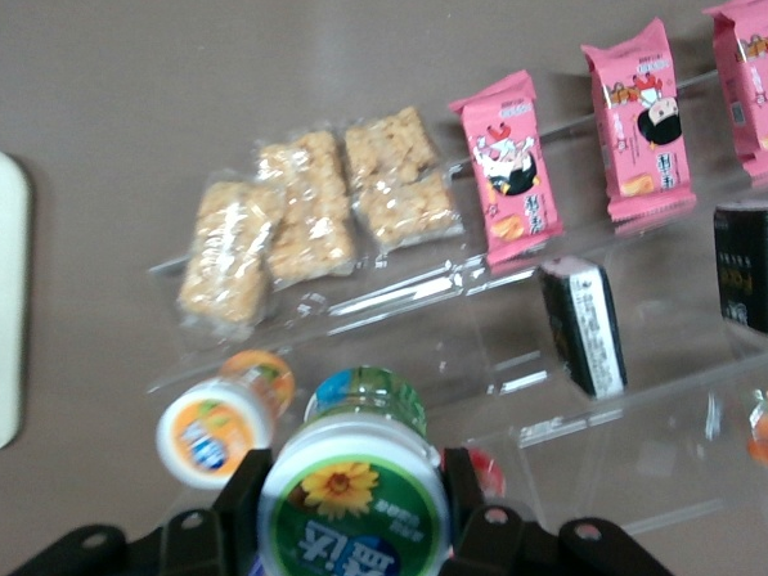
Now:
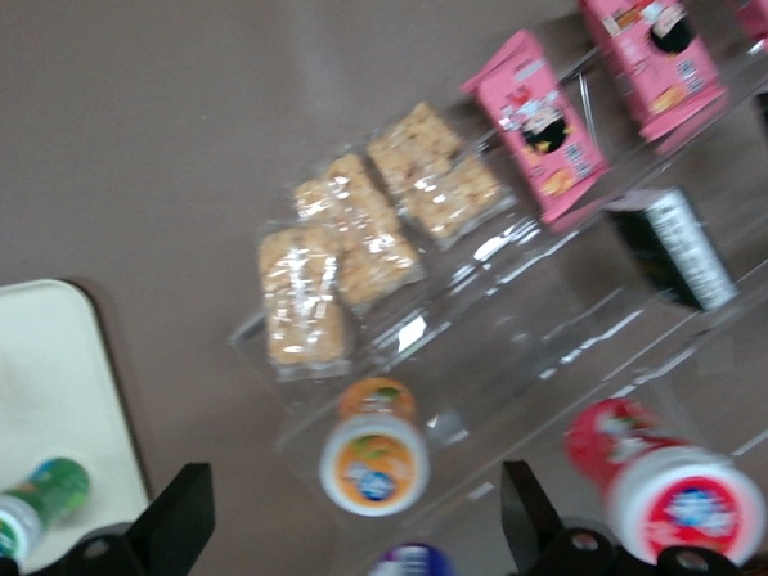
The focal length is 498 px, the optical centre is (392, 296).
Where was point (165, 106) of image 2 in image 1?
[166, 23]
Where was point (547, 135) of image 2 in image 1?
[511, 178]
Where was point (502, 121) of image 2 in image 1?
[474, 150]
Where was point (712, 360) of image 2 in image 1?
[607, 451]
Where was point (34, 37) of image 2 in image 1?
out of view
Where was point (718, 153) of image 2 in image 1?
[678, 256]
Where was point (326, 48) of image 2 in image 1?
[340, 23]
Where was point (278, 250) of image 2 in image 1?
[222, 199]
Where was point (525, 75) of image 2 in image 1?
[510, 113]
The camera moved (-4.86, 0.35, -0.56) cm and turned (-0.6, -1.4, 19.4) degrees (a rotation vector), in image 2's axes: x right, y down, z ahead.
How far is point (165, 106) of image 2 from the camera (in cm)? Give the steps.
In image 1: (166, 23)
Lens distortion: small
With the camera's turn undone = (166, 23) rotated by (0.6, 1.4, -19.4) degrees = (102, 108)
Disparity in x = 102 - 165 = -63 px
Pixels from centre = 102 - 392 = -290 px
Depth = (focal length * move right - pixels from centre * move ahead) / disparity = (498 * (-4.86) - (-290) * (-0.56)) / (-63) = (-2420.28 - 162.4) / (-63) = -2582.68 / (-63) = 41.0 cm
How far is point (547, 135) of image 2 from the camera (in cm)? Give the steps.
In image 1: (511, 178)
Lens distortion: small
With the camera's turn undone = (511, 178) rotated by (0.6, 1.4, -19.4) degrees = (477, 137)
Disparity in x = 477 - 547 = -70 px
Pixels from centre = 477 - 392 = 85 px
Depth = (focal length * move right - pixels from centre * move ahead) / disparity = (498 * (-4.86) - 85 * (-0.56)) / (-70) = (-2420.28 - (-47.6)) / (-70) = -2372.68 / (-70) = 33.9 cm
